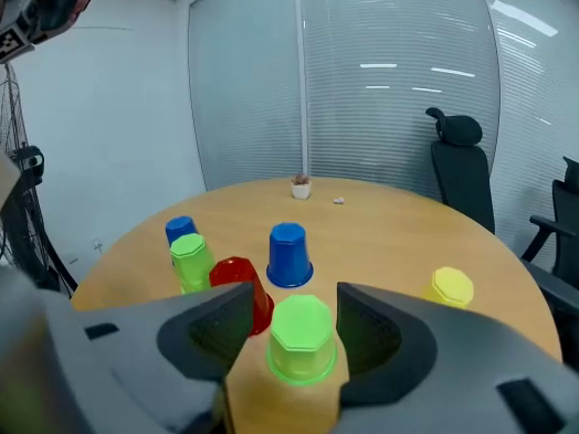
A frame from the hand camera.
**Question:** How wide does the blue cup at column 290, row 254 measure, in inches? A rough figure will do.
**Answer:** Roughly 2 inches.

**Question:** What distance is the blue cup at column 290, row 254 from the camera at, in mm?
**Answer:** Looks like 209 millimetres.

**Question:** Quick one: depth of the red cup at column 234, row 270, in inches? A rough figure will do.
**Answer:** I'd say 6 inches.

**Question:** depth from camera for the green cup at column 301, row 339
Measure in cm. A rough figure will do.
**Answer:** Close to 9 centimetres.

